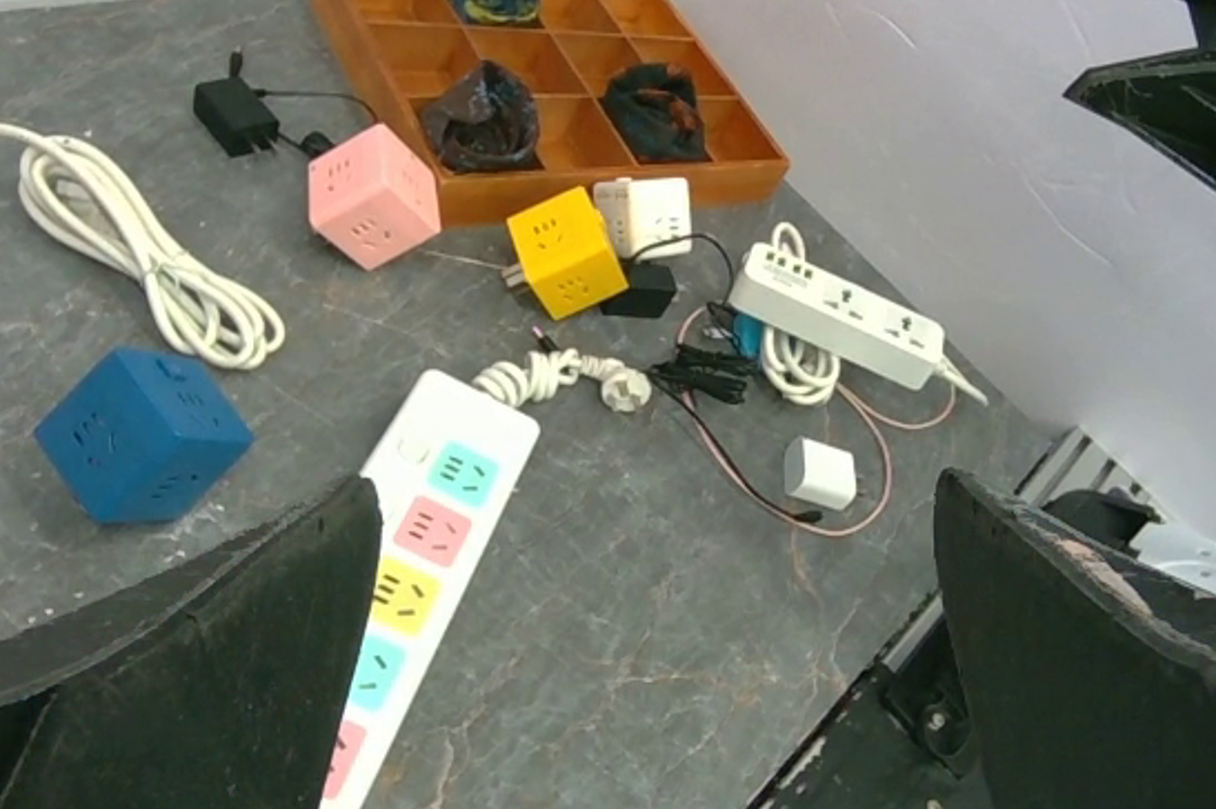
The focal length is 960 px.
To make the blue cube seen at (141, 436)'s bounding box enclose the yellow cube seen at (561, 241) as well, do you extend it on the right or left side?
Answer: Right.
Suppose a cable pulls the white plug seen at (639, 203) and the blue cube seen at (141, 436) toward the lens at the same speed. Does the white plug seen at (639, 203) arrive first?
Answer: No.
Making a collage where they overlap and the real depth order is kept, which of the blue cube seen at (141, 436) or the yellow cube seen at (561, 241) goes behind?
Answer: The yellow cube.
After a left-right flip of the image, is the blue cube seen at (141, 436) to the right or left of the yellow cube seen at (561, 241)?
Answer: Right.
